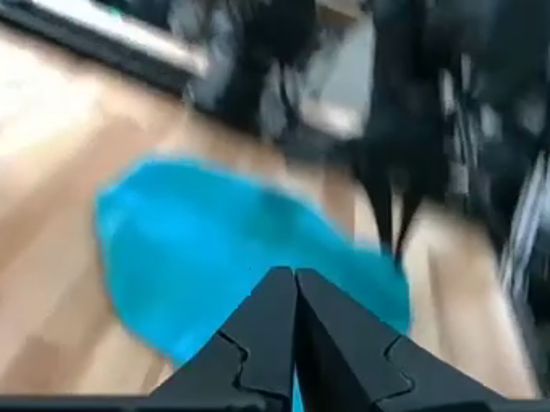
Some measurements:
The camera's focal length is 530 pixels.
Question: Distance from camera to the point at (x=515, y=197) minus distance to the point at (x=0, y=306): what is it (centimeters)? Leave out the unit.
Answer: 31.9

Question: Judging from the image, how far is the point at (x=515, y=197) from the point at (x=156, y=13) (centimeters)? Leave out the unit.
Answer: 162.4

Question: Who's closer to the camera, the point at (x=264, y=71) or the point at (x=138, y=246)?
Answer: point at (x=138, y=246)

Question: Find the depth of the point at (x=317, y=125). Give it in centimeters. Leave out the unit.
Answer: 69.2

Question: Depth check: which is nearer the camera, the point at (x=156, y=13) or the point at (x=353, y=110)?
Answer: point at (x=353, y=110)

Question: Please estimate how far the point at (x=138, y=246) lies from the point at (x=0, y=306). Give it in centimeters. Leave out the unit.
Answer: 11.8

